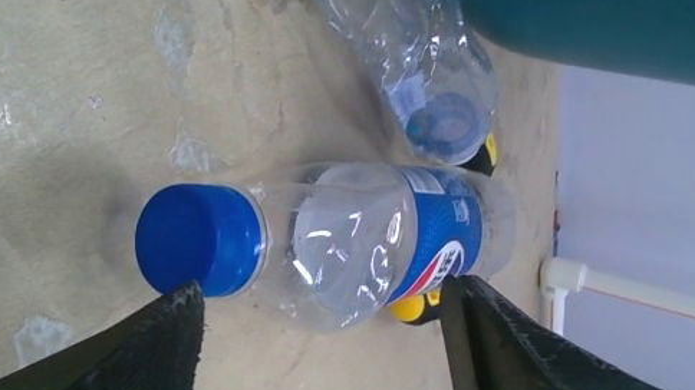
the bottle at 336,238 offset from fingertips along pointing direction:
3.0 centimetres
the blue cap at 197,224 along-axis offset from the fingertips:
1.5 centimetres
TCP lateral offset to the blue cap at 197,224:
3.4 centimetres left
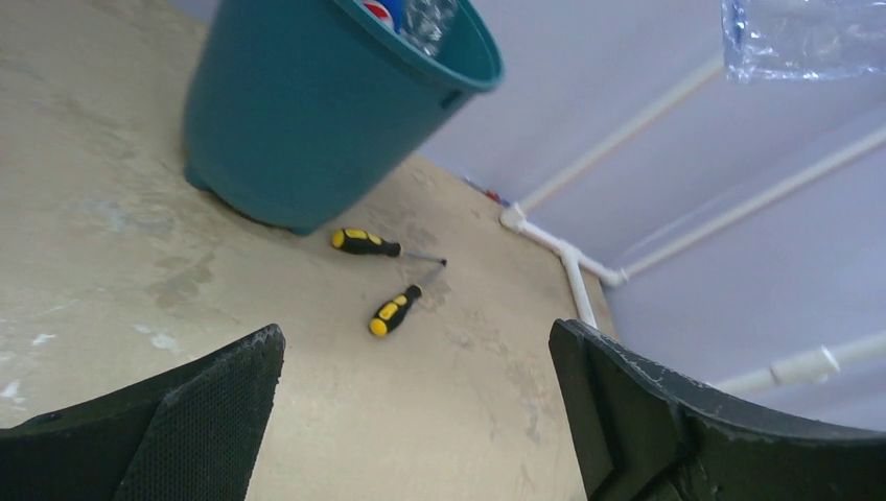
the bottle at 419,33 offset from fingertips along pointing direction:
38.5 centimetres
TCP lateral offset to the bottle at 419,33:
2.2 centimetres left
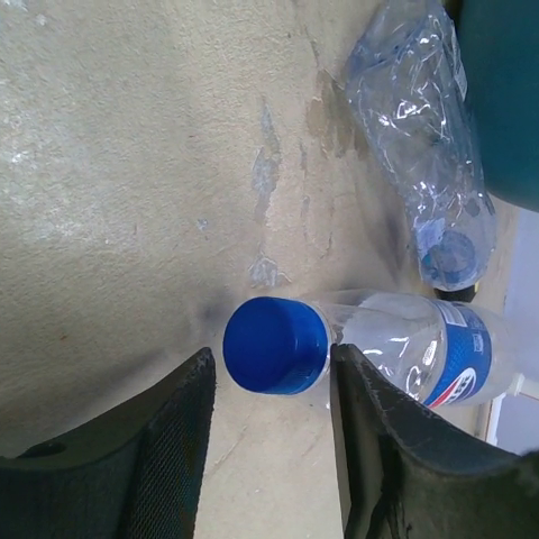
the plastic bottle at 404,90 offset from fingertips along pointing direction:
9.5 centimetres
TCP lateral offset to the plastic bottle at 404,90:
4.7 centimetres right
